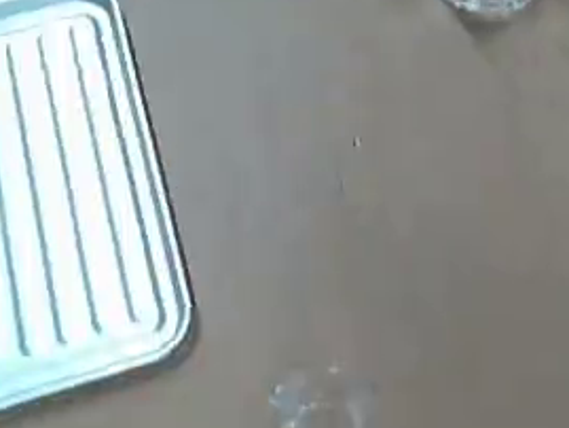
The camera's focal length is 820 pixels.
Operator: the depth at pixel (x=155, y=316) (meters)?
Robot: About 0.45 meters.
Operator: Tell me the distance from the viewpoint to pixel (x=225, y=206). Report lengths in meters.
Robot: Estimated at 0.48 meters.
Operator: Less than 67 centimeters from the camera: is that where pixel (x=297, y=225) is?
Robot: yes
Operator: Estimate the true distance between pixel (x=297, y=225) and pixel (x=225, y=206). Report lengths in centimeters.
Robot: About 4 centimeters.
